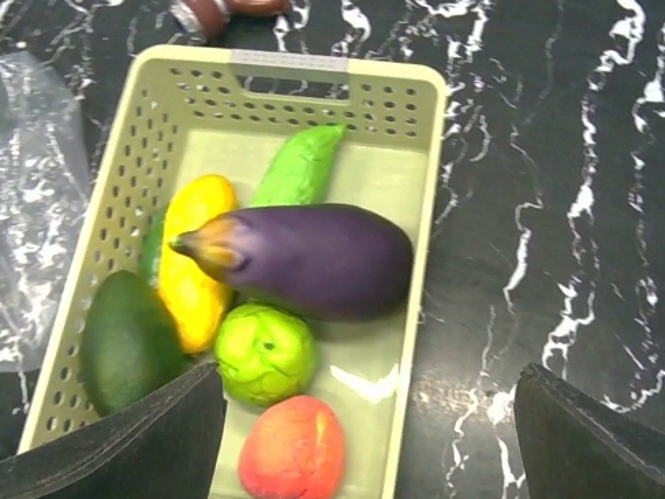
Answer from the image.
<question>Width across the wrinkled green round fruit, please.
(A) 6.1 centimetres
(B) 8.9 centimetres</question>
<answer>(A)</answer>
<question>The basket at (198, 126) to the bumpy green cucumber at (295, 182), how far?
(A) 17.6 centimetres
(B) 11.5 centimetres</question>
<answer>(B)</answer>
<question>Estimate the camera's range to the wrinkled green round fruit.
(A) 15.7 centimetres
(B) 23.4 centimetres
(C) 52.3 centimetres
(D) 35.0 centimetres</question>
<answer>(D)</answer>
